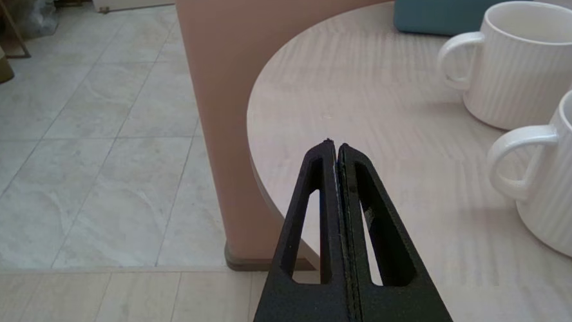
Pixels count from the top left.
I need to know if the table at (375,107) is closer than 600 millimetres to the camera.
Yes
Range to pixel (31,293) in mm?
1142 millimetres
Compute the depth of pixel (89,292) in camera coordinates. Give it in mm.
1128 millimetres
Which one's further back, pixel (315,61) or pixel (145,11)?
Pixel (145,11)
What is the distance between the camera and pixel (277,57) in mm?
528 millimetres
